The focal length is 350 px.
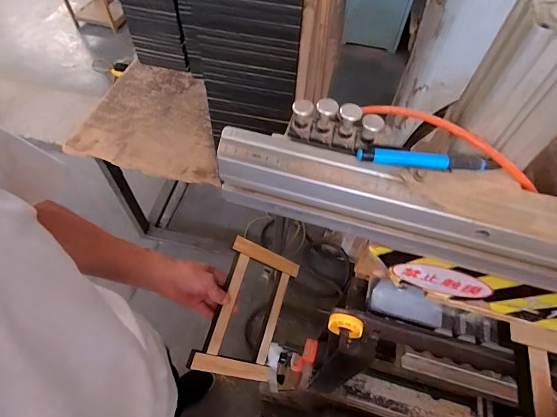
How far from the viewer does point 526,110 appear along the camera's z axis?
26.8cm

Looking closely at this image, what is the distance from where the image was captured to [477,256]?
0.338 meters

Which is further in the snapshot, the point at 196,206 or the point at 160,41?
the point at 196,206

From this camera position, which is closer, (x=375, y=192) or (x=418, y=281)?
(x=375, y=192)

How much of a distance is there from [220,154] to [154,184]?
157.7 centimetres

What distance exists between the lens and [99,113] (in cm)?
117.6

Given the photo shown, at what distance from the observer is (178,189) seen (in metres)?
1.787

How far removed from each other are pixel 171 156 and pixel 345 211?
2.816 feet

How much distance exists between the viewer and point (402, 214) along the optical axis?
31.8cm

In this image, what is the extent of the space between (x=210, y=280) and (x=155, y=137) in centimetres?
70.9

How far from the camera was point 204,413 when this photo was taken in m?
1.311

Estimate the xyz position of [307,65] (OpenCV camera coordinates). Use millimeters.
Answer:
(53, -261, 637)

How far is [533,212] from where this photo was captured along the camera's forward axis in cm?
29.0

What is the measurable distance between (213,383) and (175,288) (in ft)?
3.064

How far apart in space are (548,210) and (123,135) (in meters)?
1.151

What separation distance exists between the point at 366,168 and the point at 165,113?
3.480ft

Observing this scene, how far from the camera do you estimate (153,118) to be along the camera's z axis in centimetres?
119.2

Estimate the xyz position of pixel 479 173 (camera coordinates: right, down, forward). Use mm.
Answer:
(178, -31, 310)

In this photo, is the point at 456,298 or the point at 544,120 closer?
the point at 544,120

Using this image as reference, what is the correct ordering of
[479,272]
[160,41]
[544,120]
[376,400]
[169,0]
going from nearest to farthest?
[544,120] < [479,272] < [376,400] < [169,0] < [160,41]

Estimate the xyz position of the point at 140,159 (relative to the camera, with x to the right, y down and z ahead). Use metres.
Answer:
(-0.422, -0.151, 1.070)

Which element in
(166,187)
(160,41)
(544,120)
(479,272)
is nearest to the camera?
(544,120)

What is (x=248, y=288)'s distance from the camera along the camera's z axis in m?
1.596
